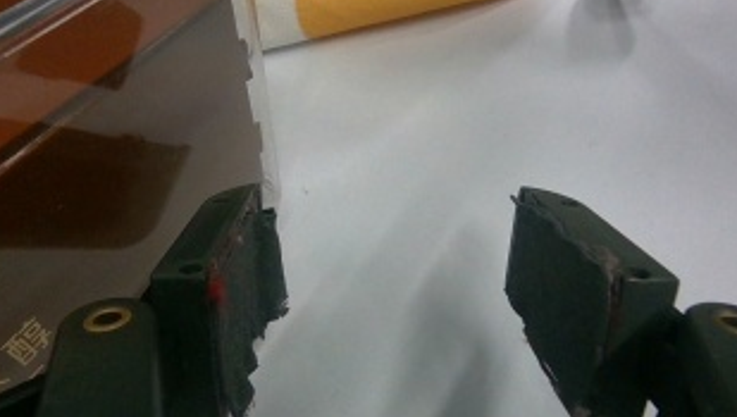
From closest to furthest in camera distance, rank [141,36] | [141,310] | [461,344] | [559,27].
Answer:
[141,310]
[141,36]
[461,344]
[559,27]

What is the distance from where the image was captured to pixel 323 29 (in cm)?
17.4

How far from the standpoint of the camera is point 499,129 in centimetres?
15.9

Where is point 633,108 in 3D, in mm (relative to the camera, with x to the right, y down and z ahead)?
(83, -32, 167)

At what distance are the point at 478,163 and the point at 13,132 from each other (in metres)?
0.115

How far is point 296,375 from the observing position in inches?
4.38

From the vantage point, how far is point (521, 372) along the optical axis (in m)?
0.114

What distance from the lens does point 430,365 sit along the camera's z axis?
0.114 meters

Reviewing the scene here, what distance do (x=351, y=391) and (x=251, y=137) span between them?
6.0 cm

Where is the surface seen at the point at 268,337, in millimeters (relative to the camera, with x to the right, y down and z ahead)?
(-23, 29, 116)

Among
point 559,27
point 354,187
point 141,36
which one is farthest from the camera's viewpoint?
point 559,27

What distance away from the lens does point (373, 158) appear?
0.492ft

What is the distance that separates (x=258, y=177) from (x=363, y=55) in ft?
0.244

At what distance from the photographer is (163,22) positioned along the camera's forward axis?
8.4 centimetres

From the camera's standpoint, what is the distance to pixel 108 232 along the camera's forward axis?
8.8 cm

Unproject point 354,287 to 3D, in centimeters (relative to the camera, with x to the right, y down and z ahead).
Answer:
(-0.4, 1.9, 12.5)

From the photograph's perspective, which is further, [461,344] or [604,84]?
[604,84]

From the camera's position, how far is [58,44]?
0.260 feet

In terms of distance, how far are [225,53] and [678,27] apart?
0.571 feet

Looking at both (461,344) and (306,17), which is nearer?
(461,344)

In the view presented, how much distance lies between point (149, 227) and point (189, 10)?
0.132 feet

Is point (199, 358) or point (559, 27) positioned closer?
point (199, 358)
